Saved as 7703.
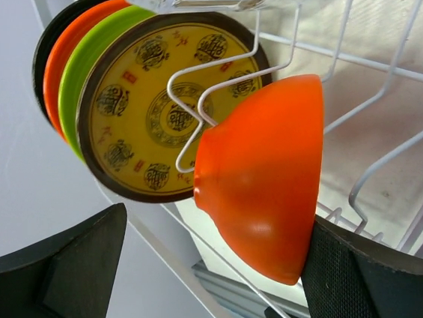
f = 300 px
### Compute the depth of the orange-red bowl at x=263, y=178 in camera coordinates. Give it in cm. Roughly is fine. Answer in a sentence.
From the lens, the orange-red bowl at x=263, y=178 is about 11 cm away.

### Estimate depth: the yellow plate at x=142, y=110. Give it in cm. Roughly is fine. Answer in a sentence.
The depth at the yellow plate at x=142, y=110 is 21 cm.

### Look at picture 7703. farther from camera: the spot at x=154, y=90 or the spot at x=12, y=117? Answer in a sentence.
Of the spot at x=154, y=90 and the spot at x=12, y=117, the camera is farther from the spot at x=12, y=117.

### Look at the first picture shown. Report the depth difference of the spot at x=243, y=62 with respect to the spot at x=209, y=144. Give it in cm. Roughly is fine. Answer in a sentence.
The depth offset of the spot at x=243, y=62 relative to the spot at x=209, y=144 is 7 cm.

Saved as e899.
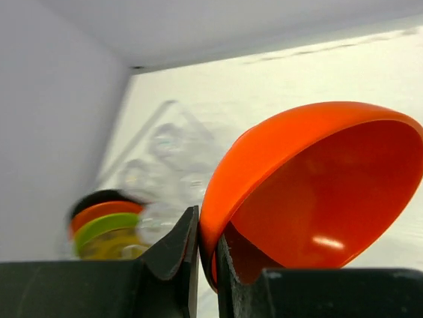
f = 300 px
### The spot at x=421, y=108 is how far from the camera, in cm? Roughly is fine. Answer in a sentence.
In camera coordinates, the spot at x=421, y=108 has a depth of 39 cm.

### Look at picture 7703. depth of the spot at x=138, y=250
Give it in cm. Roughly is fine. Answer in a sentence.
Seen from the camera, the spot at x=138, y=250 lies at a depth of 51 cm.

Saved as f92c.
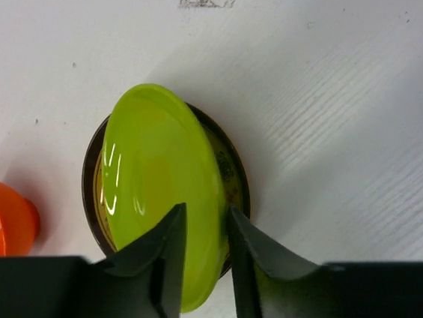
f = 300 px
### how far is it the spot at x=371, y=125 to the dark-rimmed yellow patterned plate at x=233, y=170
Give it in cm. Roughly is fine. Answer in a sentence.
distance from the spot at x=371, y=125 to the dark-rimmed yellow patterned plate at x=233, y=170 is roughly 9 cm

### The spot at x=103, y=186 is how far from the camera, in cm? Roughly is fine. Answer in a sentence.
The camera sees the spot at x=103, y=186 at a depth of 22 cm.

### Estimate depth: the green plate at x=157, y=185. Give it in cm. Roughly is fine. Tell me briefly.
The green plate at x=157, y=185 sits 21 cm from the camera.

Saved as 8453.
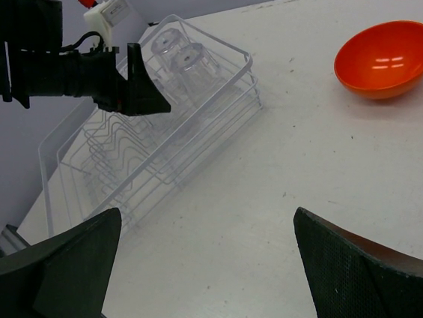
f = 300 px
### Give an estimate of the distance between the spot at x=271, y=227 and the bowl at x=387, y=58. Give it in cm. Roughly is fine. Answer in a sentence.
The distance separating the spot at x=271, y=227 and the bowl at x=387, y=58 is roughly 27 cm.

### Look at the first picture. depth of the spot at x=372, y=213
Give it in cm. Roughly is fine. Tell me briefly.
The depth of the spot at x=372, y=213 is 22 cm.

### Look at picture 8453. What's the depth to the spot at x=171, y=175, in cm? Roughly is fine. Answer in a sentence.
The distance from the camera to the spot at x=171, y=175 is 53 cm.

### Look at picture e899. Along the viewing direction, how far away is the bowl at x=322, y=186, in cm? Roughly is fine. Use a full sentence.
The distance between the camera and the bowl at x=322, y=186 comes out to 17 cm.

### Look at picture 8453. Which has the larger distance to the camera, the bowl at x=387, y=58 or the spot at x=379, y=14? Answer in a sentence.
Comparing the bowl at x=387, y=58 with the spot at x=379, y=14, the object at greater depth is the spot at x=379, y=14.

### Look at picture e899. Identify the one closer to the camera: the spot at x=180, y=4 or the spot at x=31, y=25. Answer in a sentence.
Of the two, the spot at x=180, y=4 and the spot at x=31, y=25, the one nearest the camera is the spot at x=180, y=4.

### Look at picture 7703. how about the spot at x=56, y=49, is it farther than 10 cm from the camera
Yes.

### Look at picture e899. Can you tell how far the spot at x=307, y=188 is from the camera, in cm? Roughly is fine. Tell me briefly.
The depth at the spot at x=307, y=188 is 17 cm.

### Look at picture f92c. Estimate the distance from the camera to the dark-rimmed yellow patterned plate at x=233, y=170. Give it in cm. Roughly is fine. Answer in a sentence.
The camera is separated from the dark-rimmed yellow patterned plate at x=233, y=170 by 20 cm.

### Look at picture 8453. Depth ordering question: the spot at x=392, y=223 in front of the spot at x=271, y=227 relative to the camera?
Yes.

